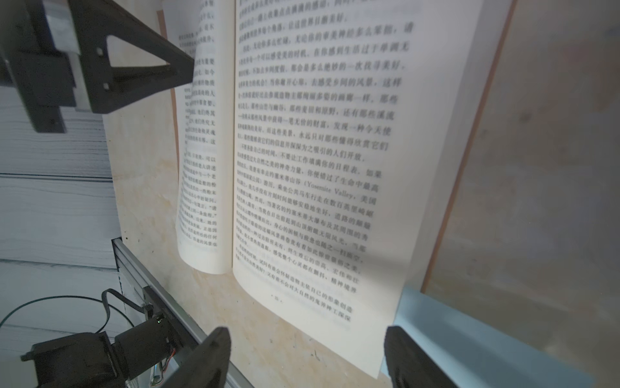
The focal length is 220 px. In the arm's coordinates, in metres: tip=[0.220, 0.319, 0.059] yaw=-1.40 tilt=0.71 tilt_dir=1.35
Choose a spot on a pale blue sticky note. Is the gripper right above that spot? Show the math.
Pale blue sticky note: pixel (524, 369)
Where the gripper would land: (352, 293)
Offset right in the image ~ 0.069 m
Offset up in the image ~ -0.009 m
Image right, in the arm's axes = (cos(yaw), sin(yaw)) = (cos(-1.40), sin(-1.40)) = (0.170, -0.985)
Image up, in the arm's axes = (-sin(yaw), cos(yaw)) = (0.985, 0.170)
Move = offset right * image right + offset up * image up = 0.069 * (0.170, -0.985) + (-0.009) * (0.985, 0.170) = (0.003, -0.069) m
Goal = tip + move = (0.220, 0.319) + (0.003, -0.069) = (0.223, 0.250) m
Distance to move = sqrt(0.003**2 + (-0.069)**2) = 0.069 m
Lined up (within 0.02 m)? 0.069 >= 0.02, so no
